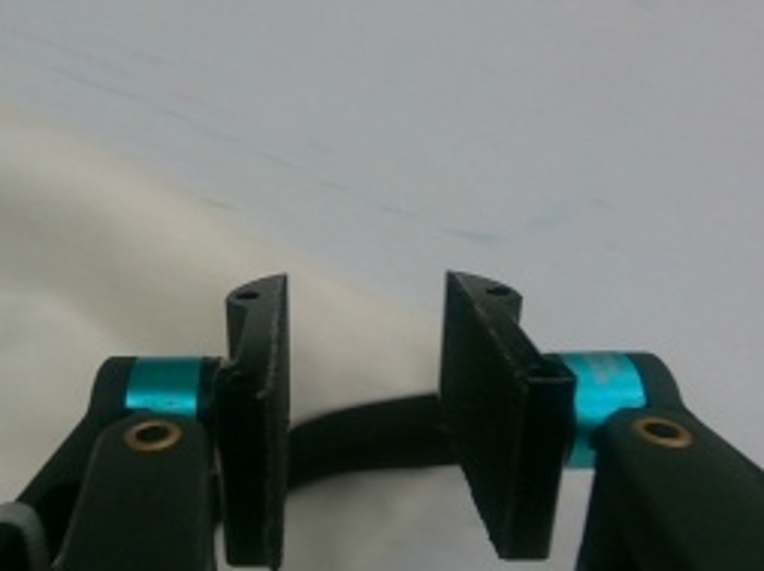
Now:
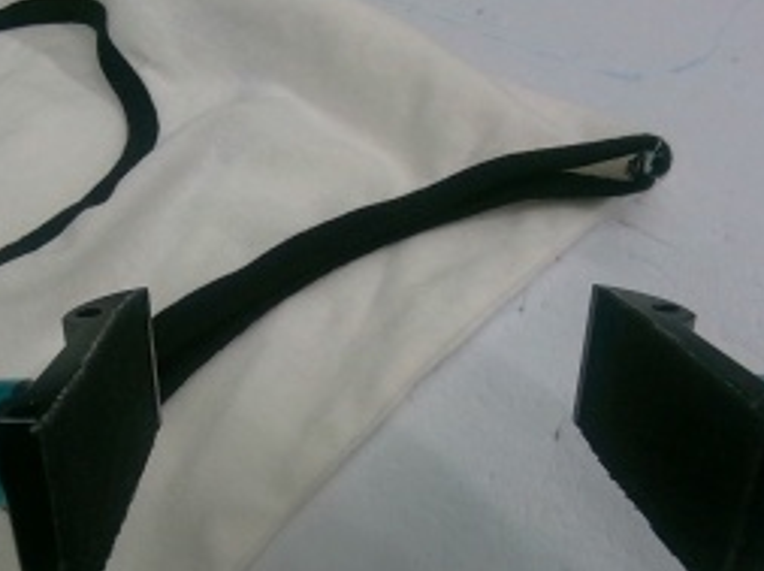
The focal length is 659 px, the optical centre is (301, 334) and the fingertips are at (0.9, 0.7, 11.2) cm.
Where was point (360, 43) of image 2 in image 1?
[144, 244]
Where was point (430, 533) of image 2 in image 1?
out of view
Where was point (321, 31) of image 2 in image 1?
[97, 229]
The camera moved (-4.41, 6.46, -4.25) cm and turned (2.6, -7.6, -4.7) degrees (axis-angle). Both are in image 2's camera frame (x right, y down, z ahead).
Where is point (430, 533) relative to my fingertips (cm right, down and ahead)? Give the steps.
Same point in image 1: out of view, so can't triangulate
Depth ≈ 12.6 cm
Right of the camera = (x - centre x) * depth / focal length = (430 - 301) * 12.6 / 659 = 2.5 cm
Down from the camera = (y - centre y) * depth / focal length = (533 - 334) * 12.6 / 659 = 3.8 cm
Offset = (right, down, depth) - fingertips = (2.5, 3.8, 12.6) - (0.9, 0.7, 11.2) = (1.6, 3.1, 1.4) cm
Would the fingertips close on that exact spot? no
